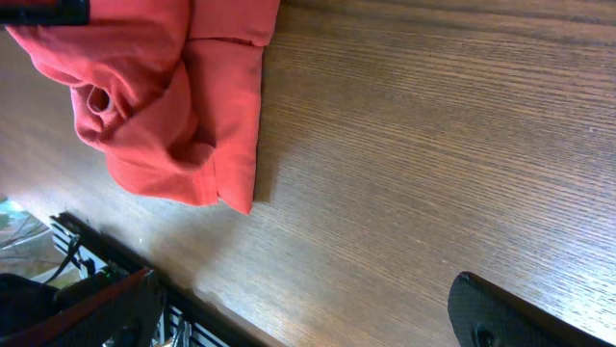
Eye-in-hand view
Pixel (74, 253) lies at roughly 46.0 centimetres from the camera.
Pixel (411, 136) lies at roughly 19.9 centimetres from the camera.
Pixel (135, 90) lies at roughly 20.8 centimetres from the camera.
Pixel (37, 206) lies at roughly 58.4 centimetres from the camera.
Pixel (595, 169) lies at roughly 15.7 centimetres from the camera.
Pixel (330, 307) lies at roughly 26.9 centimetres from the camera.
